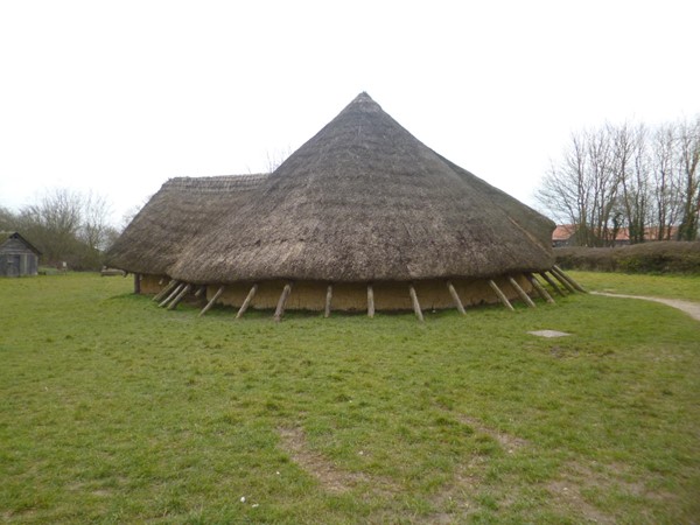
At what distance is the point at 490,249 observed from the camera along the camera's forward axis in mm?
13594

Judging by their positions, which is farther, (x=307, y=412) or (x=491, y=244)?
(x=491, y=244)

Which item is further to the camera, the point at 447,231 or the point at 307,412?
the point at 447,231

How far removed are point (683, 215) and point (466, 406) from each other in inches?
1555

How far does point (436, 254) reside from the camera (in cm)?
1283

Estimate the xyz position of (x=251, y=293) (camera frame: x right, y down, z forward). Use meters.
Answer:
(-2.79, 0.88, 12.94)

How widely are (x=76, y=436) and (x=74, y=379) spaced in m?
2.72

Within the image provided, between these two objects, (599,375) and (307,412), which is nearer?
(307,412)

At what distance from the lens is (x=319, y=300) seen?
13.3m

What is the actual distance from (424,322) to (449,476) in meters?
7.50

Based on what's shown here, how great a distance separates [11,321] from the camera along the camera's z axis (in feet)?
45.9

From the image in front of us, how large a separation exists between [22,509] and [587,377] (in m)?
7.06

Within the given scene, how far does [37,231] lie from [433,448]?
55570mm

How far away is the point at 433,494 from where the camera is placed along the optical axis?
3852mm

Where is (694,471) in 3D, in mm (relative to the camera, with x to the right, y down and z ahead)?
(3159, 1919, 4188)

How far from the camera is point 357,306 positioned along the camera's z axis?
43.2 feet

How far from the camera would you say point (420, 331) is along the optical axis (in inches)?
413

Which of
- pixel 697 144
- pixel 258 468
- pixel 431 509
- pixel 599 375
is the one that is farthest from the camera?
pixel 697 144

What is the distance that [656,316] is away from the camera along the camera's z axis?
12.1 m

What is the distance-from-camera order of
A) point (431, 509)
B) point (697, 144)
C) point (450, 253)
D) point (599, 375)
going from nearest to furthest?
point (431, 509), point (599, 375), point (450, 253), point (697, 144)

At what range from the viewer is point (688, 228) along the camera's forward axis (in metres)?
35.0

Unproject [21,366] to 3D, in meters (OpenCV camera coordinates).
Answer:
(-5.93, 1.89, 8.26)

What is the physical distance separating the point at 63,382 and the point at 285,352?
12.0ft
